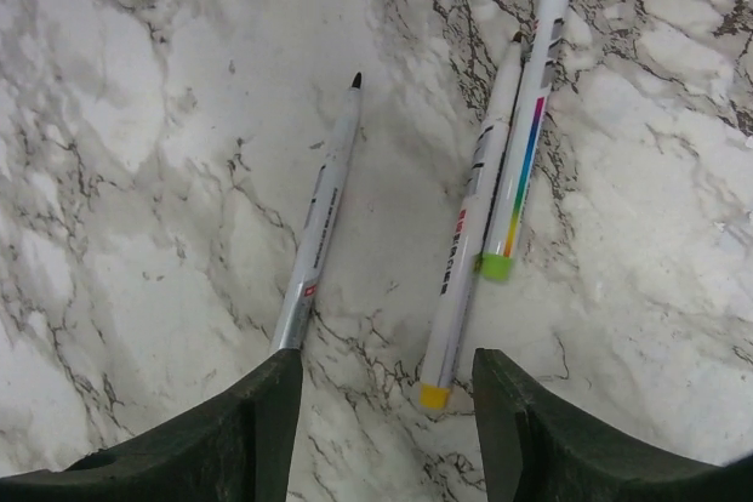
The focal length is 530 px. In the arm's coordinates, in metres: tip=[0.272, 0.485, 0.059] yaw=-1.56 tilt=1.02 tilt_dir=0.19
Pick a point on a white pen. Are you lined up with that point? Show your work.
White pen: pixel (467, 241)
Going straight down, the gripper lands at: (420, 359)
Gap right in the image ~ 0.017 m
Gap up in the image ~ 0.040 m
Image right, in the arm's axes = (cos(yaw), sin(yaw)) = (cos(-1.56), sin(-1.56)) = (0.011, -1.000)
Image up, in the arm's axes = (-sin(yaw), cos(yaw)) = (1.000, 0.011)
Move = gap right * image right + gap up * image up = 0.017 * (0.011, -1.000) + 0.040 * (1.000, 0.011) = (0.040, -0.017) m
Goal = tip + move = (0.272, 0.485) + (0.040, -0.017) = (0.312, 0.468) m
Distance to move = sqrt(0.040**2 + (-0.017)**2) = 0.043 m
Lined up (within 0.02 m)? 0.043 >= 0.02, so no
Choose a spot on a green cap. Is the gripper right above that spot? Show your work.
Green cap: pixel (496, 266)
Going straight down, the gripper lands at: (420, 359)
Gap right in the image ~ 0.027 m
Gap up in the image ~ 0.031 m
Image right, in the arm's axes = (cos(yaw), sin(yaw)) = (cos(-1.56), sin(-1.56)) = (0.011, -1.000)
Image up, in the arm's axes = (-sin(yaw), cos(yaw)) = (1.000, 0.011)
Move = gap right * image right + gap up * image up = 0.027 * (0.011, -1.000) + 0.031 * (1.000, 0.011) = (0.031, -0.027) m
Goal = tip + move = (0.272, 0.485) + (0.031, -0.027) = (0.303, 0.458) m
Distance to move = sqrt(0.031**2 + (-0.027)**2) = 0.041 m
Lined up (within 0.02 m)? 0.041 >= 0.02, so no
